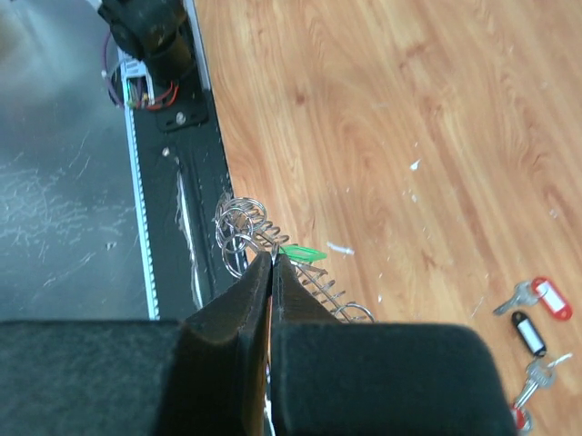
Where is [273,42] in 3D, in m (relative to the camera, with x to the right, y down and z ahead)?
(-0.022, -0.249, 0.506)

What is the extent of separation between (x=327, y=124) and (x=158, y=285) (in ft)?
0.965

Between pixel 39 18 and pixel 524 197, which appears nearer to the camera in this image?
pixel 524 197

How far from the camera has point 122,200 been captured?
1.539 ft

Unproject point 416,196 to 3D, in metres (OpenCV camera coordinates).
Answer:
(0.153, -0.023, 0.420)

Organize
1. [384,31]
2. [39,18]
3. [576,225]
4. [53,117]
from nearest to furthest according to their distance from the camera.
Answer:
[576,225] → [384,31] → [53,117] → [39,18]

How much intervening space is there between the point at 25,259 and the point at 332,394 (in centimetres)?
56.0

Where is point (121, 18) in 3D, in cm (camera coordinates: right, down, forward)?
(-17.9, -21.1, 37.6)

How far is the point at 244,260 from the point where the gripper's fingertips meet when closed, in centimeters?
28.6

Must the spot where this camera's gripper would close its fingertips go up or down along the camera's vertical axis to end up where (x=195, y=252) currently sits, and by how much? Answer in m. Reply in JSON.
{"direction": "down", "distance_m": 0.027}

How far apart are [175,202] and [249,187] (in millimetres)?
97

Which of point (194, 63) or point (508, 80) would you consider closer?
point (508, 80)

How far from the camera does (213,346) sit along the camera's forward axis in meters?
0.042

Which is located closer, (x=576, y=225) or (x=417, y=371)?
(x=417, y=371)

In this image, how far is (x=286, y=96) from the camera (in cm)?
48.0

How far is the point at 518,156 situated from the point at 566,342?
209 mm

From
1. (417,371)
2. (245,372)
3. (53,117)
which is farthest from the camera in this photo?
(53,117)

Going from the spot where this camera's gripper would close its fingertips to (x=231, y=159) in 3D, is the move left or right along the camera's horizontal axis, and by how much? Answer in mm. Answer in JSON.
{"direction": "left", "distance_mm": 68}

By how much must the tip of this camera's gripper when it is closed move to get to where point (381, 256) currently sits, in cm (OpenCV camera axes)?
(11.4, 2.8, 25.9)

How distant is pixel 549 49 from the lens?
44.7 centimetres

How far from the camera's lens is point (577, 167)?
0.404m

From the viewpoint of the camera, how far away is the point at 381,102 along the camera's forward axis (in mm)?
459

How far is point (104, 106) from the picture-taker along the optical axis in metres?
0.515

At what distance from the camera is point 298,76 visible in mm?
485

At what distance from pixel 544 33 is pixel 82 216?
0.652m

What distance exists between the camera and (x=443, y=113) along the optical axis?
0.443m
